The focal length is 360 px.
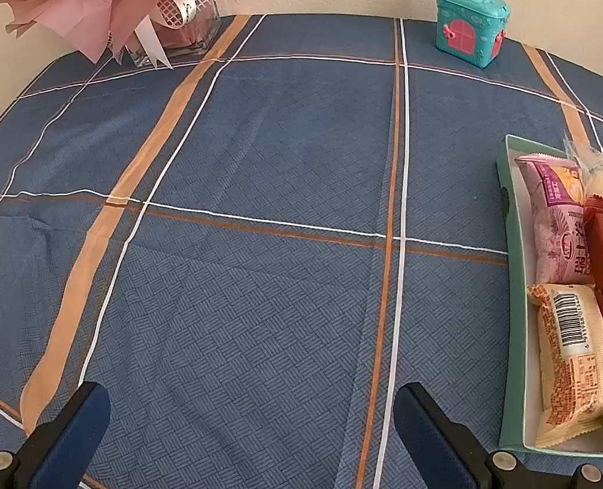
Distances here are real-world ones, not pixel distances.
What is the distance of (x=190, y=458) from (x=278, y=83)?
34.3 cm

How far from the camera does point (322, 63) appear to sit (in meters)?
0.363

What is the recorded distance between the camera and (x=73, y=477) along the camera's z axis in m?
0.063

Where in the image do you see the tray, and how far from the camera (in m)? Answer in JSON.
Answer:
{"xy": [517, 294], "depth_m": 0.194}

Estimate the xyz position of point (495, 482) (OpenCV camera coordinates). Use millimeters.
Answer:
(47, 51, 60)

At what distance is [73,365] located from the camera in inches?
7.96

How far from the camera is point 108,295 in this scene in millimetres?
231

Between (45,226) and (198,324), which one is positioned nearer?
(198,324)

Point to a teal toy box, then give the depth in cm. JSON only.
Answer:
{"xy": [470, 25], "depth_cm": 32.4}

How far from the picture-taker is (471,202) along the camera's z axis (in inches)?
9.96

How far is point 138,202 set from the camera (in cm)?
27.7

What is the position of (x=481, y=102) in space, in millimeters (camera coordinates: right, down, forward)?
(188, -149, 315)

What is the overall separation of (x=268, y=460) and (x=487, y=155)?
286 millimetres

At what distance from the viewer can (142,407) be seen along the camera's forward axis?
18.7 cm

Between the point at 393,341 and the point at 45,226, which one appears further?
the point at 45,226

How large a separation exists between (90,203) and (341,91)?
0.261 metres

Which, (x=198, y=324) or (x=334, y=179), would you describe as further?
(x=334, y=179)

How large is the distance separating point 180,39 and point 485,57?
1.253 ft

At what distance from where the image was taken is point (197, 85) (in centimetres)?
36.2
